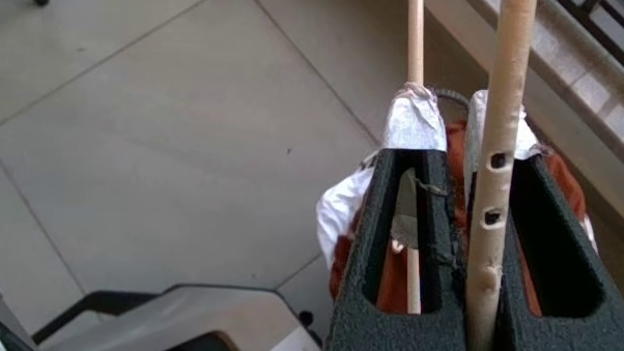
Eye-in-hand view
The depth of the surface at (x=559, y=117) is 1.11 metres.
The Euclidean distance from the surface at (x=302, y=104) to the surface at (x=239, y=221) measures 0.26 metres.
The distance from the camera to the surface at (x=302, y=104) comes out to 1.36 metres.
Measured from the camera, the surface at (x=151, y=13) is 1.47 metres away.
